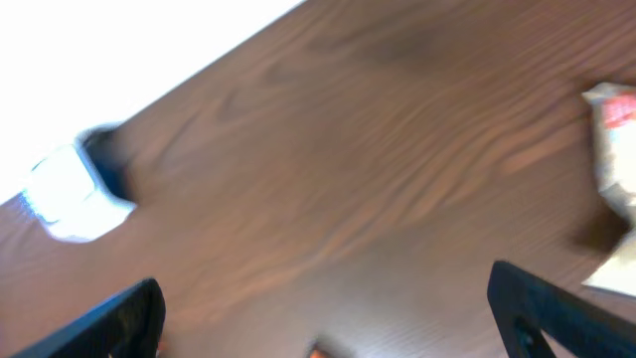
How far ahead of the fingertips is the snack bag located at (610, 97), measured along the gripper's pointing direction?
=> about 27.3 centimetres
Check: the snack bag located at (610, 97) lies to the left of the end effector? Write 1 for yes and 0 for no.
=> 0
